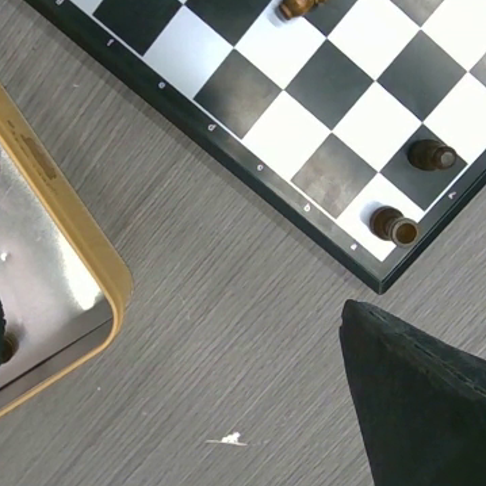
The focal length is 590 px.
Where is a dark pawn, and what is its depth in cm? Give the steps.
Location: (432, 156)
Endpoints: (408, 155), (456, 155)
Apparent size = 456 − 408 = 48 px
Physical size ≈ 2.2 cm
Depth = focal length × physical size ÷ apparent size = 590 × 2.2 ÷ 48 = 27.0 cm
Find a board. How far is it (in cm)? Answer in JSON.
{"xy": [440, 52], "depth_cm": 28.1}
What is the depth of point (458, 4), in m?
0.276
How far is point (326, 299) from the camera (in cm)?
32.4
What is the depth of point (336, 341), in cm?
32.9
